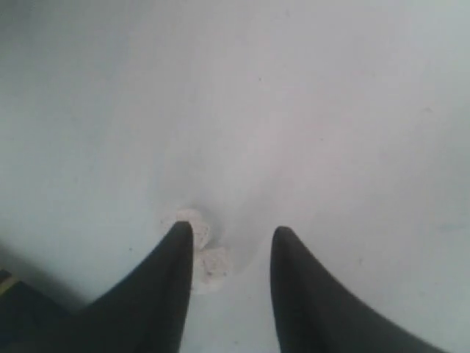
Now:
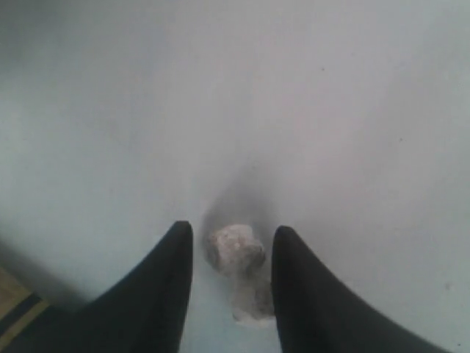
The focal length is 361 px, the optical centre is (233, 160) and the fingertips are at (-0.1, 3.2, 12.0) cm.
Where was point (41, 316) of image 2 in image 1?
[11, 289]
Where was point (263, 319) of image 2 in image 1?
[212, 283]
